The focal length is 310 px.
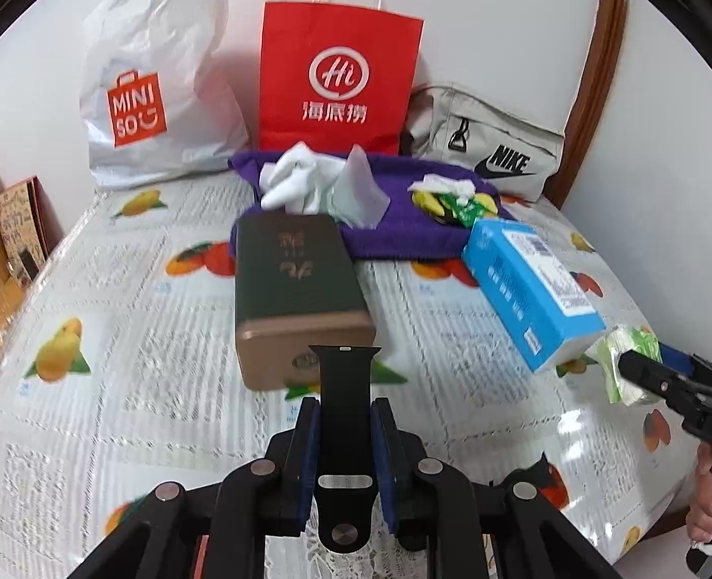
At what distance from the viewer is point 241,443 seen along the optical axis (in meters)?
0.166

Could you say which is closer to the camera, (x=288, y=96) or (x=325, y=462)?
(x=325, y=462)

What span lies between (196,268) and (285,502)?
0.850 ft

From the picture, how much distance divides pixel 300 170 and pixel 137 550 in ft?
1.040

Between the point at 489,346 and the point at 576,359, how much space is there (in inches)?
4.64

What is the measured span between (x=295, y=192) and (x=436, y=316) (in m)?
0.179

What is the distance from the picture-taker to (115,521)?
10.5cm

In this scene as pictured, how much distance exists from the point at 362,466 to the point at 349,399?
28 millimetres

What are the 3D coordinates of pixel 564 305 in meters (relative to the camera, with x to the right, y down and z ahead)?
(0.185, 0.009, 0.232)

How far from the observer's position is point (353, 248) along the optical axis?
0.291 metres

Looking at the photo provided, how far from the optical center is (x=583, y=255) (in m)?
0.462

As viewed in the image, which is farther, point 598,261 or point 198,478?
point 598,261

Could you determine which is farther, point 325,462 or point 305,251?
point 305,251

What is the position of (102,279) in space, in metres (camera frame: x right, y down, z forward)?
(-0.253, -0.019, 0.239)

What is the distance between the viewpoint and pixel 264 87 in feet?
1.256

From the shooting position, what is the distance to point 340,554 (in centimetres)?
12.6

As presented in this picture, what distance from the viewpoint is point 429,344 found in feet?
0.825

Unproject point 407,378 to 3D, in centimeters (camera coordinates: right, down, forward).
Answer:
(3.9, 6.5, 22.4)

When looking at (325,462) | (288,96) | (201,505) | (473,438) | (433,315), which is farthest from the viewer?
(288,96)

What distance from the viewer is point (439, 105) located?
1.492 ft

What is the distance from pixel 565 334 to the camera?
0.691ft

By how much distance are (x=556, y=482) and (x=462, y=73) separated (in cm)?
68.5

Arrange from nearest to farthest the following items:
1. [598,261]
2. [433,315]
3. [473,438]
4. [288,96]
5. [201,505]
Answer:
[201,505], [473,438], [433,315], [288,96], [598,261]
